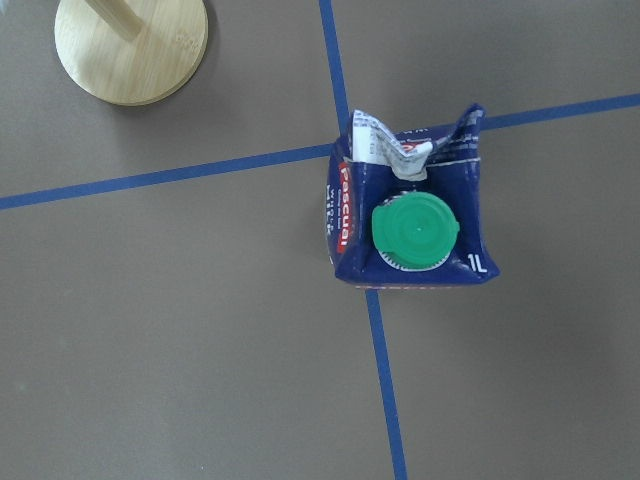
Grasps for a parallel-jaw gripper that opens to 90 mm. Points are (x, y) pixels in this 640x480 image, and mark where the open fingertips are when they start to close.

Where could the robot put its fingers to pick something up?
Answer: [[326, 212], [491, 201]]

